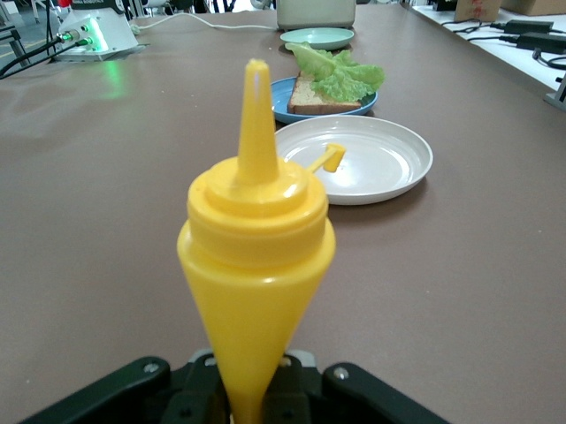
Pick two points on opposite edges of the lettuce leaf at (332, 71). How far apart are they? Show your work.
Physical span ≈ 15.0 cm
Edges: (295, 56), (377, 89)
Apparent span = √((377 - 295)² + (89 - 56)²) = 88 px
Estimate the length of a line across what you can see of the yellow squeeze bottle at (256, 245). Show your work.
Physical span ≈ 3.7 cm
Edges: (189, 216), (323, 274)
Apparent span = √((323 - 189)² + (274 - 216)²) = 146 px
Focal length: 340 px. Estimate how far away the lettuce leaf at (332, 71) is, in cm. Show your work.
Depth = focal length · physical span / apparent span = 340 · 15.0 / 88 = 58.0 cm
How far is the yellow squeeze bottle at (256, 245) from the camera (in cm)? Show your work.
Depth = focal length · physical span / apparent span = 340 · 3.7 / 146 = 8.6 cm
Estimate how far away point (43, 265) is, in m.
0.312
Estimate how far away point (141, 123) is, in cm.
56.5
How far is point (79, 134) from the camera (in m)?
0.540
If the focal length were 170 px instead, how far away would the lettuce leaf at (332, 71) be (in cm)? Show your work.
Depth = focal length · physical span / apparent span = 170 · 15.0 / 88 = 29.0 cm
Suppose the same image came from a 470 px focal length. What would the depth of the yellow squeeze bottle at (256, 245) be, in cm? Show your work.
Depth = focal length · physical span / apparent span = 470 · 3.7 / 146 = 11.9 cm
